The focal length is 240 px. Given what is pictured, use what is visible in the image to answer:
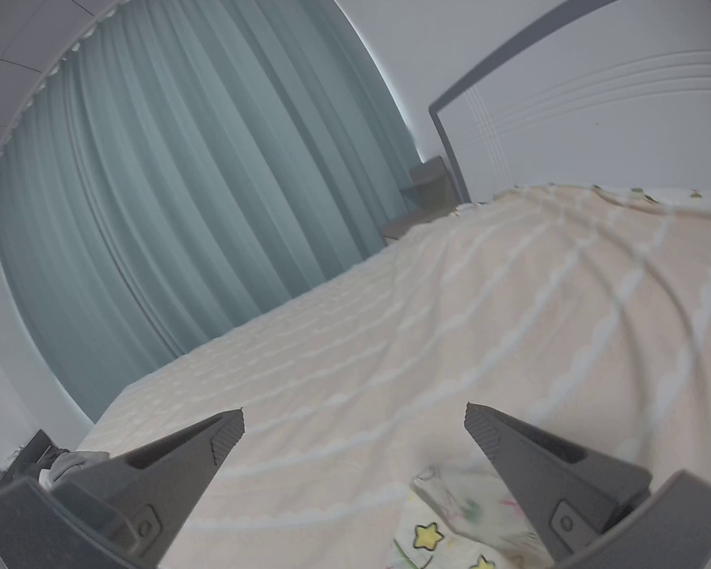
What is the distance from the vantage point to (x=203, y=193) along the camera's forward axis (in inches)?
39.45

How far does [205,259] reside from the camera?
42.73 inches

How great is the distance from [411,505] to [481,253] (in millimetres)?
324

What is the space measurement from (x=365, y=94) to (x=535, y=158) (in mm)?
955

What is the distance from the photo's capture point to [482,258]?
32.0 centimetres

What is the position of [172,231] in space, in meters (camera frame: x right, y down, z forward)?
(-0.943, -0.282, 1.005)

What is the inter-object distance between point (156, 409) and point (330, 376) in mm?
610

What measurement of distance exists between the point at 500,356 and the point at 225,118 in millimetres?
1373

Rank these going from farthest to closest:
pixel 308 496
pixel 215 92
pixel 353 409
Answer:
pixel 215 92
pixel 353 409
pixel 308 496

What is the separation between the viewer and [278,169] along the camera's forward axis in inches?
40.94

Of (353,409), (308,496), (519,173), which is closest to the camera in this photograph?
(308,496)

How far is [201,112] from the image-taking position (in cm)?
88.1

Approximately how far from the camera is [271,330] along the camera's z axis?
2.224 feet

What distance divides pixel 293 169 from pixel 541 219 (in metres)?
1.059

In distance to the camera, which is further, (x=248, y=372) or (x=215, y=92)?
(x=215, y=92)

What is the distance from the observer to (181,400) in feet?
1.644

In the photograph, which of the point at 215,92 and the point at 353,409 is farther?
the point at 215,92

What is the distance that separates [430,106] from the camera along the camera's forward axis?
784 millimetres

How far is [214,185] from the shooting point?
39.21 inches

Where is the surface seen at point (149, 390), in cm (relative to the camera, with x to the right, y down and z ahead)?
(-80.9, 40.9, 68.0)

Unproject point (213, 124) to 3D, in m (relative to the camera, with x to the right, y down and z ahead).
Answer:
(-0.692, -0.796, 0.912)

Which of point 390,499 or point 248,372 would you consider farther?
point 248,372

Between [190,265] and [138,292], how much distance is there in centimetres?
40.4
